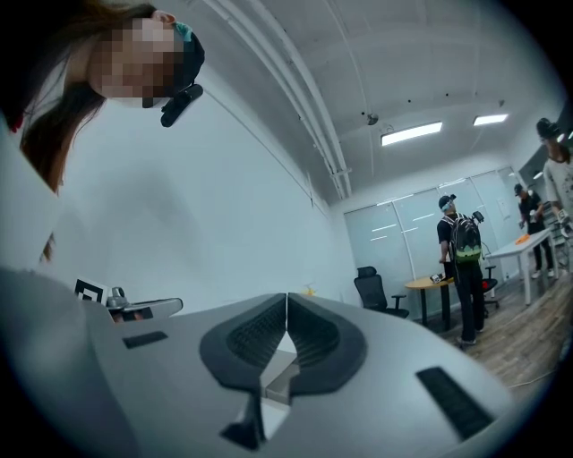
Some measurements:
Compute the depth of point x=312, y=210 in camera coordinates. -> Approx. 5.6 feet.
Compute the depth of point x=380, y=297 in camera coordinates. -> Approx. 5.4 feet.
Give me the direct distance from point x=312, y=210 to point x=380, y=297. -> Approx. 5.4 feet.
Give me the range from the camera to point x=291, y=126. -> Approx. 6.6 feet.
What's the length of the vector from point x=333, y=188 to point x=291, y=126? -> Approx. 5.4 feet.
